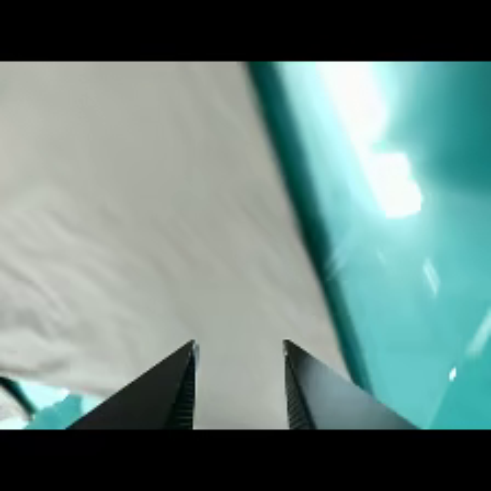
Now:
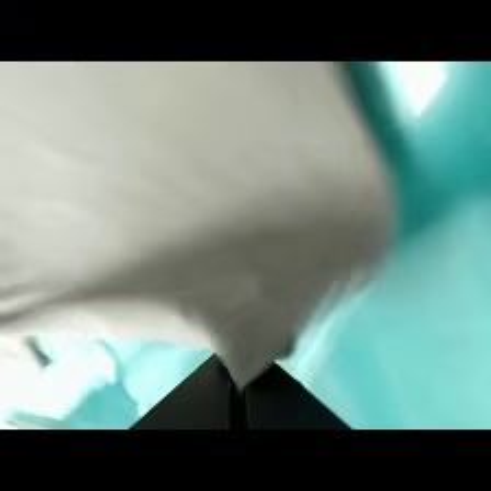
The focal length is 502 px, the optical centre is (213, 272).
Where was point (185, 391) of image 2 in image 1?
on the gripper
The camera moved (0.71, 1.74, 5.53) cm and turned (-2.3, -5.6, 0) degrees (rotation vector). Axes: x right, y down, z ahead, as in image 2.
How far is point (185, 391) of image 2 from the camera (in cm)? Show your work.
Match in image 1: it moves with the camera, so can't triangulate
Estimated depth ≈ 14.7 cm
